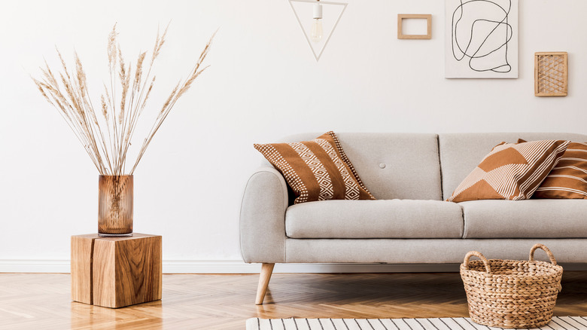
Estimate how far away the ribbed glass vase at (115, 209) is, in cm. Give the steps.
Endpoints: (115, 175), (115, 236)
Actual size: about 28.6 cm
Size in the image = 236 - 175 = 61 px
Focal length: about 580 px
Depth = focal length * actual size / size in the image = 580 * 28.6 / 61 = 271.9 cm
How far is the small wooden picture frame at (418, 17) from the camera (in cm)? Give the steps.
Endpoints: (397, 26), (431, 26)
Actual size: about 22.1 cm
Size in the image = 431 - 397 = 34 px
Depth = focal length * actual size / size in the image = 580 * 22.1 / 34 = 377.0 cm
